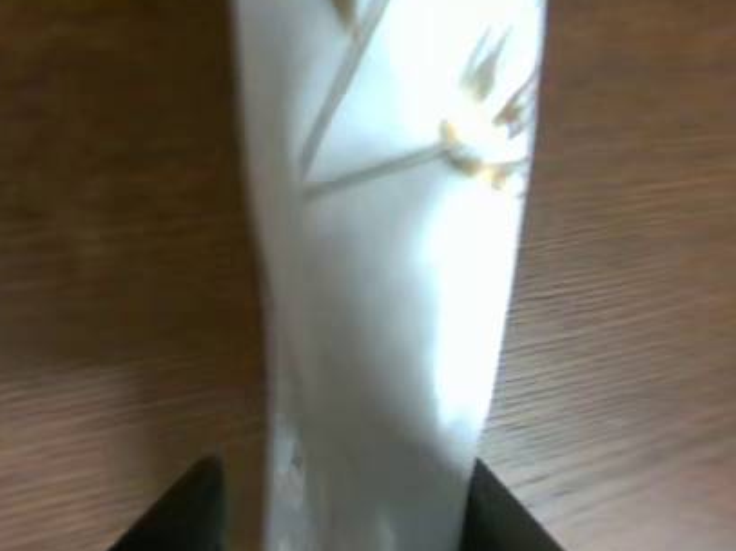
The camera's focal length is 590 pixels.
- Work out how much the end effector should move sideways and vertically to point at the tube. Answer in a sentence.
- To center the tube on the tool axis, the gripper moves 1.0 centimetres right and 6.7 centimetres up.
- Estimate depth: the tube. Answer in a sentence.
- Seen from the camera, the tube lies at a depth of 9.0 centimetres.
